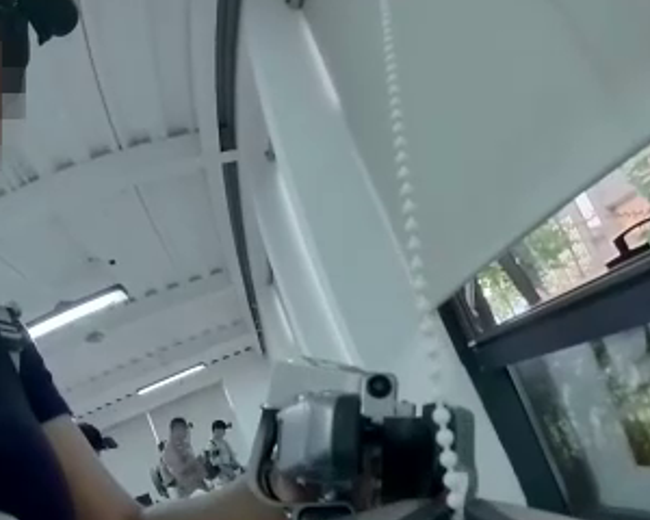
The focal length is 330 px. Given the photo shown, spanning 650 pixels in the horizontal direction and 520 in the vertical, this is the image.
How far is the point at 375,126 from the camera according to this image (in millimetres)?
877

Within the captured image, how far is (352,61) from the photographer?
0.933 meters

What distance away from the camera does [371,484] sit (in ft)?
0.533

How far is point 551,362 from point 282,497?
34.72 inches

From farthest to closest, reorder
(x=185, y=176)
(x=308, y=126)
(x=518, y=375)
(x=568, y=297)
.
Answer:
(x=185, y=176) → (x=308, y=126) → (x=518, y=375) → (x=568, y=297)

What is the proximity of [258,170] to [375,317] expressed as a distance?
5.115ft

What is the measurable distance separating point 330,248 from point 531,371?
2.064 feet

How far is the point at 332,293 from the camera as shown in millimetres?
780

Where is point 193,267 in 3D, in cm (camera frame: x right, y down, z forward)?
(-135.3, 4.7, 361.4)

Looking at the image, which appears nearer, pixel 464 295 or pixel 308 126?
pixel 464 295

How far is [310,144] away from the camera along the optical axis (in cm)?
96.1

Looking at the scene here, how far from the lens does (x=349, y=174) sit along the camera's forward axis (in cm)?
93.1

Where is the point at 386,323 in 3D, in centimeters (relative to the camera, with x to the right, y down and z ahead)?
(13.9, 14.8, 75.8)

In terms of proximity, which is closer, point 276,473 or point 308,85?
point 276,473

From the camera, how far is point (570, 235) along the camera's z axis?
621mm

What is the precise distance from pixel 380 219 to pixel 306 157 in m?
0.266

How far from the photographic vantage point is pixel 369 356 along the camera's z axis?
723mm

